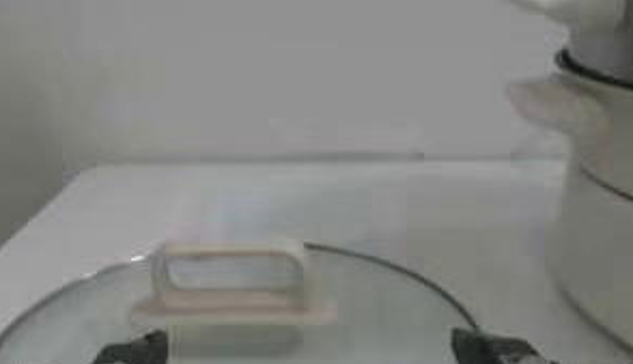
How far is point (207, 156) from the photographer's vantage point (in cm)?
74.6

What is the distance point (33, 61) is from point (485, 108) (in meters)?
0.47

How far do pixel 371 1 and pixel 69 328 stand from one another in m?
0.43

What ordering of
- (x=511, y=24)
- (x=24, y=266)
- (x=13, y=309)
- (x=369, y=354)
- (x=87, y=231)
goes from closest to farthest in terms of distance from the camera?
(x=369, y=354), (x=13, y=309), (x=24, y=266), (x=87, y=231), (x=511, y=24)

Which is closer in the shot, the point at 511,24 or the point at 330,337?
the point at 330,337

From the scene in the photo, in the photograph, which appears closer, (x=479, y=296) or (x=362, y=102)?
(x=479, y=296)

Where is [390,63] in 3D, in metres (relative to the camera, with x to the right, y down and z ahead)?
(0.073, -0.118, 0.714)

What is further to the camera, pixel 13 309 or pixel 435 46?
pixel 435 46

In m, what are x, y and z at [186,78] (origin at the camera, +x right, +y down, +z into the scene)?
(-0.135, -0.106, 0.721)

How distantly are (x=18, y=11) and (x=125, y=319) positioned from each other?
1.372ft

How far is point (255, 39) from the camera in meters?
0.71

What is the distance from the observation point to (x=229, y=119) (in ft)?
2.41

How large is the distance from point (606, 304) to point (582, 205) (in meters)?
0.06

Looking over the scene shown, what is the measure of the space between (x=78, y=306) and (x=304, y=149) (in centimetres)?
34.3

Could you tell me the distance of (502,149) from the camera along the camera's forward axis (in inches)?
29.04

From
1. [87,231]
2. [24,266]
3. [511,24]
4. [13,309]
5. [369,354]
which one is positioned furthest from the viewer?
[511,24]

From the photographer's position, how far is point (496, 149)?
2.420 feet

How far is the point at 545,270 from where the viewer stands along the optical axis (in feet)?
1.63

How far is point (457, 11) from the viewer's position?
69.7 cm

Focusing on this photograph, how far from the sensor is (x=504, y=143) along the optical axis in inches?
28.97

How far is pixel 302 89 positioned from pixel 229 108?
0.258 ft

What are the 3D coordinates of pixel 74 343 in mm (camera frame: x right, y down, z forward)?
(-143, 95, 409)

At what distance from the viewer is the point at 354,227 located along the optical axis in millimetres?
578
